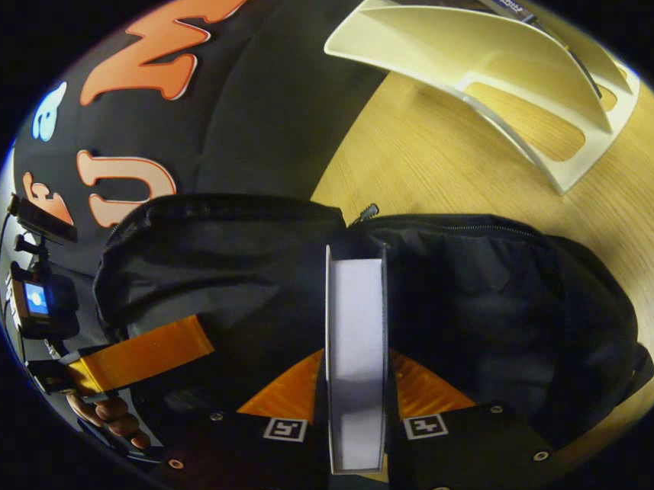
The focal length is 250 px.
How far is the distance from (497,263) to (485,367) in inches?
3.68

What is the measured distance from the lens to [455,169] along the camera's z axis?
23.7cm

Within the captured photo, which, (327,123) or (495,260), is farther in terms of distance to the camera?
(327,123)

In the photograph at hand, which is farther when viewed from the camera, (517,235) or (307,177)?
(307,177)

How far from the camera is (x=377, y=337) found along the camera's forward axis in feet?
0.410

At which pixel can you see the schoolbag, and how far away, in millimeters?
(504, 302), 139 millimeters

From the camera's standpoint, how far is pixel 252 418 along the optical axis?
0.060m

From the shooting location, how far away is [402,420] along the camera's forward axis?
0.060m

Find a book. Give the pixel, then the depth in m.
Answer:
[355, 332], 0.127 m

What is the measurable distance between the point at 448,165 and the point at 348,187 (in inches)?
10.02

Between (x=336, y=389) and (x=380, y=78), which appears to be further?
(x=380, y=78)

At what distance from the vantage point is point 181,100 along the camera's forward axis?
328 mm

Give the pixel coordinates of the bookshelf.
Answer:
(529,66)

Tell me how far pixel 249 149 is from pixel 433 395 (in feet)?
1.855

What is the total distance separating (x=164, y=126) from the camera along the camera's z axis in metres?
0.359

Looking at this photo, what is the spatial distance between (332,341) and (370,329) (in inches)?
0.89

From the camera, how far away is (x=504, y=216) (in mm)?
176

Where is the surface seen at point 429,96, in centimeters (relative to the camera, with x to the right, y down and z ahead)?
(14.9, -26.2, 28.4)

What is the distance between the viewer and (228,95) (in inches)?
14.20

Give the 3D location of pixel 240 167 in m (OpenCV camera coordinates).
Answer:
(-0.206, -0.207, 0.523)
